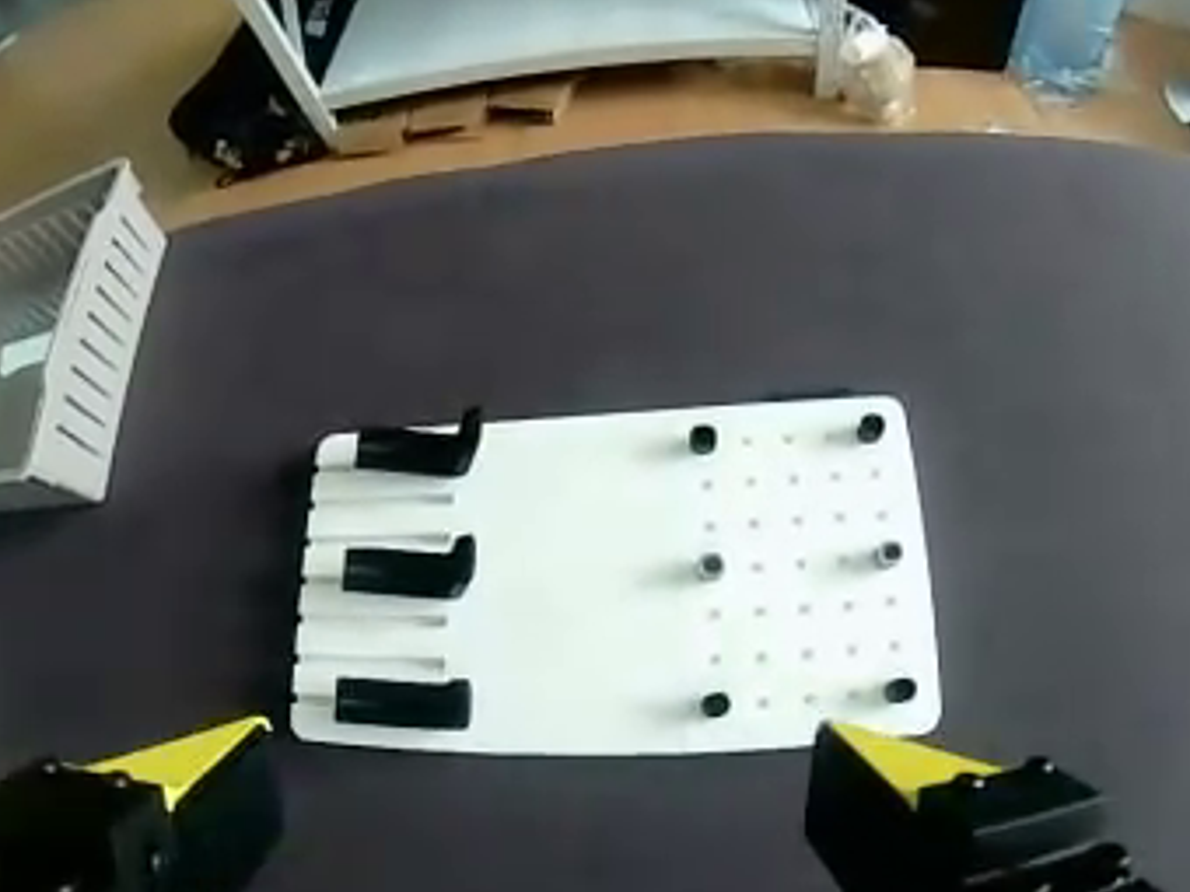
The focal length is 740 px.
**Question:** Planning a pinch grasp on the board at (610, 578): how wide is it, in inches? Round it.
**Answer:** 6 inches.

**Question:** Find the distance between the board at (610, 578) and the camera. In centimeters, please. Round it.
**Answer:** 33 centimeters.

